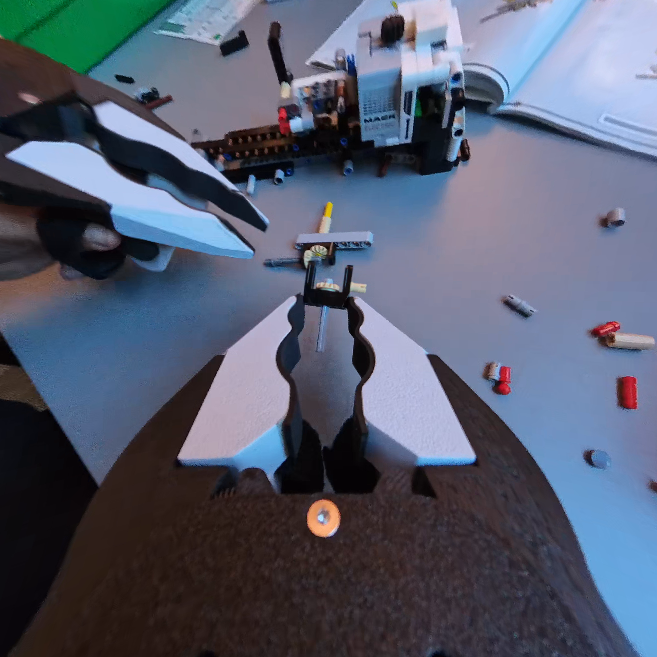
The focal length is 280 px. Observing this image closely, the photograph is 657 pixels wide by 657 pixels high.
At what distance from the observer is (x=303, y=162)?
223 mm

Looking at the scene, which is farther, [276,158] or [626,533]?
[276,158]

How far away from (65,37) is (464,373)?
544 mm

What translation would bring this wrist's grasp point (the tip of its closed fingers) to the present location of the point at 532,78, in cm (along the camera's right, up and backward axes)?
(15.2, 17.0, -5.1)

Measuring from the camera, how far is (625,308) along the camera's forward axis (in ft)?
0.490

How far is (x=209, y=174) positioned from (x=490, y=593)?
193 mm

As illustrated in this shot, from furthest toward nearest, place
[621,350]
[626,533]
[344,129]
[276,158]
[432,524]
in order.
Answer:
1. [276,158]
2. [344,129]
3. [621,350]
4. [626,533]
5. [432,524]

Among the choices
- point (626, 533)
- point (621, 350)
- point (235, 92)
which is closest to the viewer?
point (626, 533)

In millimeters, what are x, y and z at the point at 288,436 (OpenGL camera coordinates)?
(-10, -28, -72)

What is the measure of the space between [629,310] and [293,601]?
206 mm

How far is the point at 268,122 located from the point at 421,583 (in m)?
0.318

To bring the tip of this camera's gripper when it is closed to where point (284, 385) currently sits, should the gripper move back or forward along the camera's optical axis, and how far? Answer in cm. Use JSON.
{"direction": "back", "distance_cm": 7.0}

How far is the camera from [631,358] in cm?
14.1

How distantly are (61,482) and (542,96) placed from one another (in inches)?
16.47

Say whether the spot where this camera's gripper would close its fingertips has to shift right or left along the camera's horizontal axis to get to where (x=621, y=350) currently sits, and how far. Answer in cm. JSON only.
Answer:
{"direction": "right", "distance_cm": 15.3}

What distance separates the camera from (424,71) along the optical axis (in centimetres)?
14.6

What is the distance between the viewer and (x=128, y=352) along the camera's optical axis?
0.201m

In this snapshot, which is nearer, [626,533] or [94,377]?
[626,533]

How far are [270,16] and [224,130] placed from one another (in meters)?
0.173

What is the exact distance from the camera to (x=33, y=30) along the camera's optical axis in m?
0.296

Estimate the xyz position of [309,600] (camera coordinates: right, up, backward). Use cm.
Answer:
(-0.3, -4.0, -4.1)

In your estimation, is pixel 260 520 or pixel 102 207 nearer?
pixel 260 520

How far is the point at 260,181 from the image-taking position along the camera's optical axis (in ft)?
0.760

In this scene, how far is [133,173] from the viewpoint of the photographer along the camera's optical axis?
6.30 inches

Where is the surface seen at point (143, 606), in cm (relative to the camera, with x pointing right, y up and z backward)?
(-2.7, -4.0, -4.0)

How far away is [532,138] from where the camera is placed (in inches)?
7.68

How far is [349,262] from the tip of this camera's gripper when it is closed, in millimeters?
52
